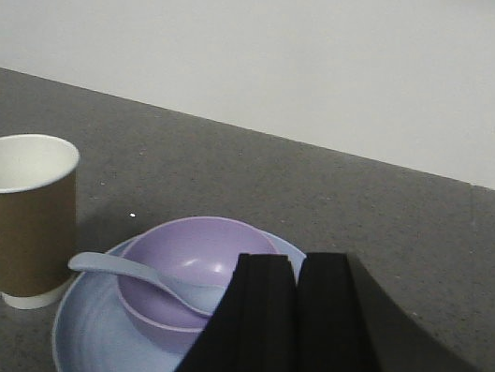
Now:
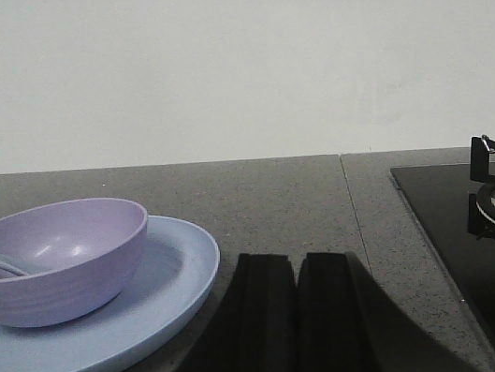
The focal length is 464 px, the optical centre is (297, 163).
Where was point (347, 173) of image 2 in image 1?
[475, 220]
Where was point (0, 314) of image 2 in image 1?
[152, 343]
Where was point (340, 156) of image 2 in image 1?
[471, 188]
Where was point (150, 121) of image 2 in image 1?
[294, 97]
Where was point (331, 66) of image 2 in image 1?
out of view
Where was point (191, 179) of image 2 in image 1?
[318, 173]
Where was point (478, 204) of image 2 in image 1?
out of view
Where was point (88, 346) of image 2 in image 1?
out of view
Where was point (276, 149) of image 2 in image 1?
[408, 159]
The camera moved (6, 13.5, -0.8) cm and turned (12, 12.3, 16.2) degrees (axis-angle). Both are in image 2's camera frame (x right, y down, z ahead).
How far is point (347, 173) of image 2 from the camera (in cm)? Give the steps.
Same point in image 1: (475, 220)
Lens distortion: small
Without the rotation = (475, 220) rotated by (-12, -12.3, -16.2) degrees = (395, 277)
Shift in y = 277 − 173 = 104 px
Pixels from centre = 277 − 163 = 114 px
Depth = (focal length × move down − pixels from centre × move ahead) ÷ shift = (464 × 13.5 − 114 × (-0.8)) ÷ 104 = (6264 − (-91.2)) ÷ 104 = 6355.2 ÷ 104 = 61.1 cm
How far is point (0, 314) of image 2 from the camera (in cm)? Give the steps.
Same point in image 1: (152, 343)
Lens distortion: small
Without the rotation = (152, 343) rotated by (-12, -12.3, -16.2) degrees = (93, 549)
Shift in y = 549 − 314 = 235 px
Pixels from centre = 549 − 163 = 386 px
Depth = (focal length × move down − pixels from centre × move ahead) ÷ shift = (464 × 13.5 − 386 × (-0.8)) ÷ 235 = (6264 − (-308.8)) ÷ 235 = 6572.8 ÷ 235 = 28.0 cm
